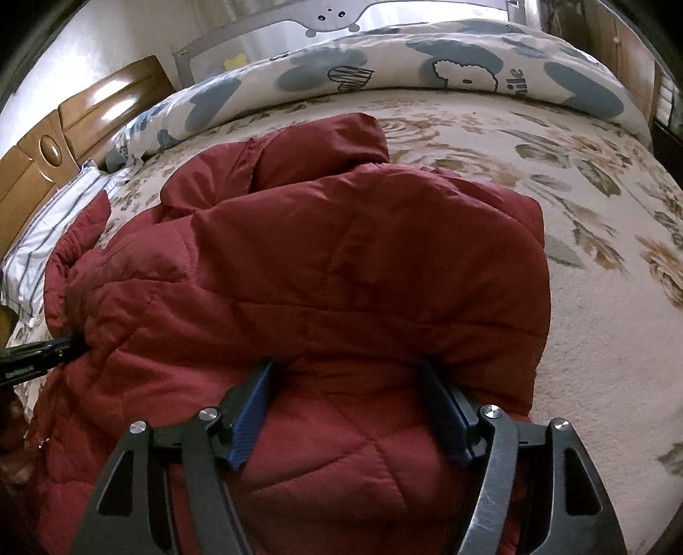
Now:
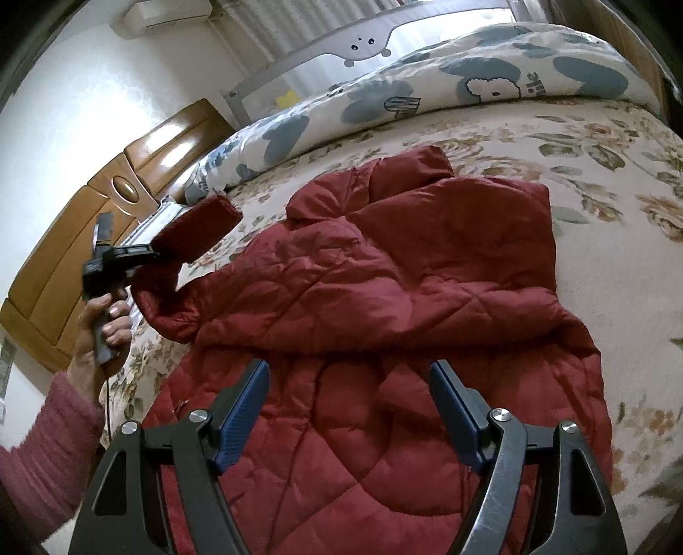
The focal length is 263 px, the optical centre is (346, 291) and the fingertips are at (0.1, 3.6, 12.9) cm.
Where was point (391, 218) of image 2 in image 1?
[237, 227]
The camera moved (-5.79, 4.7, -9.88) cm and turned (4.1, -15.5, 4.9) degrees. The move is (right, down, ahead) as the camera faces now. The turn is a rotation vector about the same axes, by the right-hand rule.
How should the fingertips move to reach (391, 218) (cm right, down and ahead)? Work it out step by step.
Same point in image 1: (237, 227)
Lens distortion: small
With the camera's turn undone = (237, 227) rotated by (-4.1, 15.5, -4.9) degrees = (311, 256)
Disparity in x = 311 - 391 = -80 px
Pixels from centre = 311 - 346 = -35 px
Depth = (focal length * move right - pixels from centre * move ahead) / disparity = (263 * (-5.79) - (-35) * (-9.88)) / (-80) = (-1522.77 - 345.8) / (-80) = -1868.57 / (-80) = 23.4 cm
Right of the camera ~ 4.2 cm
Down from the camera ~ -6.8 cm
Offset = (right, down, depth) - fingertips = (4.2, -6.8, 23.4) - (0.1, 3.6, 12.9) = (4.1, -10.4, 10.5) cm
Would the fingertips close on that exact spot? no
